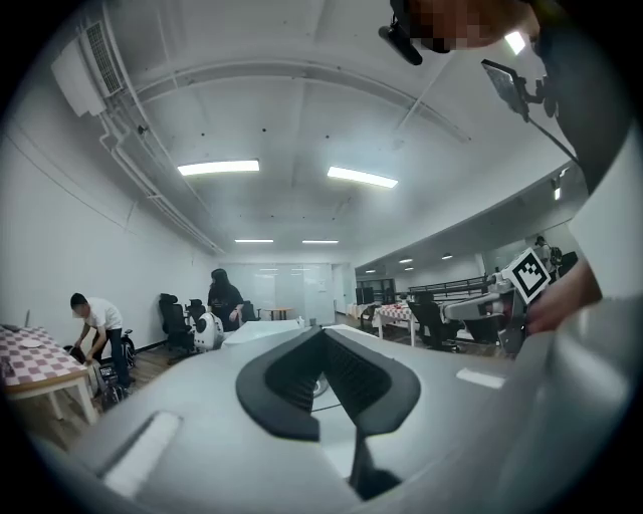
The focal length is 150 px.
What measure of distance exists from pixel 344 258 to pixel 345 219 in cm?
179.6

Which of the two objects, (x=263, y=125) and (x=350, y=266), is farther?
(x=350, y=266)

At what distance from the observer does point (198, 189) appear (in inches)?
126.55

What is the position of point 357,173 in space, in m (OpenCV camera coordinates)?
(0.548, -1.252, 2.134)

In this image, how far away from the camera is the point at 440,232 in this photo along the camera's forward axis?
109.47 inches

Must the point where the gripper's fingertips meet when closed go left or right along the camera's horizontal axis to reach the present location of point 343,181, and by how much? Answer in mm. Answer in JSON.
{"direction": "right", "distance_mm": 543}

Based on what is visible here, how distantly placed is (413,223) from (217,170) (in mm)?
4217

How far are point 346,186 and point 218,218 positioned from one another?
14.734 ft

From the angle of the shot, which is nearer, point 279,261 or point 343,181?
point 343,181

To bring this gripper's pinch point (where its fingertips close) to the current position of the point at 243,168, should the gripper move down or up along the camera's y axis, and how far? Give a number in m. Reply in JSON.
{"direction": "up", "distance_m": 1.282}

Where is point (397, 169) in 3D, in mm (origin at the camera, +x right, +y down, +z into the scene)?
(1797, -2027, 3098)

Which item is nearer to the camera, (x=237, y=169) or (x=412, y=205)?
(x=237, y=169)

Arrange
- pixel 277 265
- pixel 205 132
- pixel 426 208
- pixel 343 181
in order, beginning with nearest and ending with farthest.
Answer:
pixel 205 132, pixel 426 208, pixel 343 181, pixel 277 265

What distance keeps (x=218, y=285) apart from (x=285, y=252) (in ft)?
14.35

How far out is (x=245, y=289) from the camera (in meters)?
5.39

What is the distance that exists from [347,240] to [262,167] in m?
4.71

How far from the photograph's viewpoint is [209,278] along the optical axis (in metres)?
4.79

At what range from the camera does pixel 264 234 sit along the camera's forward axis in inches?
236.54

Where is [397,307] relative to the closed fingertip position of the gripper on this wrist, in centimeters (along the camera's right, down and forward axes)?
(152.2, 102.2, 267.1)

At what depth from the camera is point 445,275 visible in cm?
729.5

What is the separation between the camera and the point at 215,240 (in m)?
5.09

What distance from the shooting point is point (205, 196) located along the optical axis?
11.602 ft

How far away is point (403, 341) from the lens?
9.278 ft

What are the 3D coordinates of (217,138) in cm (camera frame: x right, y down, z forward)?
(-186.3, -209.6, 199.9)

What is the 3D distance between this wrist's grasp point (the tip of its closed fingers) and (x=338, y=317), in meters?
6.75

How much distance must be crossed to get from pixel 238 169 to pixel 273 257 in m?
4.42

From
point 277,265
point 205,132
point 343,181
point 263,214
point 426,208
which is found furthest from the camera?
point 277,265
